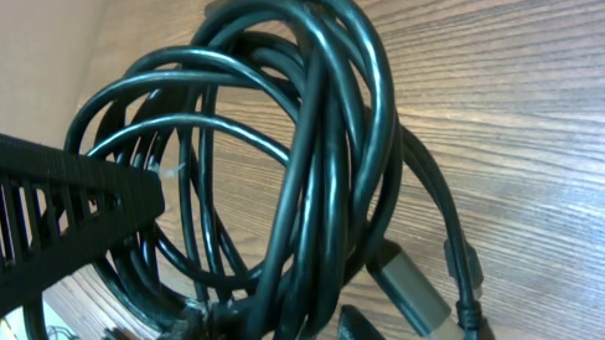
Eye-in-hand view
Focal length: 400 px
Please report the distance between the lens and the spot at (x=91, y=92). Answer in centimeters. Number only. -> 85.4
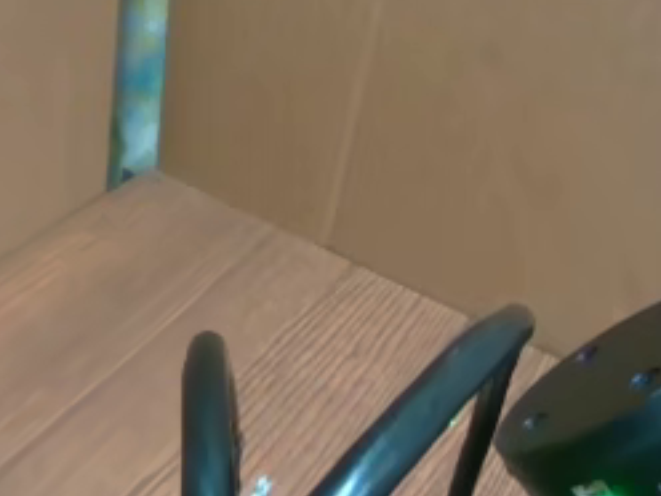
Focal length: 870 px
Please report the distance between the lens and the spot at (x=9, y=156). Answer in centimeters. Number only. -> 72.2
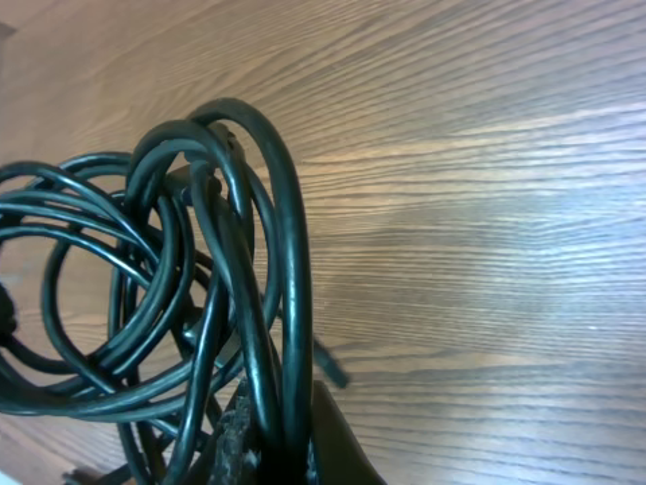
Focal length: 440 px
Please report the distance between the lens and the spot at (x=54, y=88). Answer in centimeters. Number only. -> 71.1
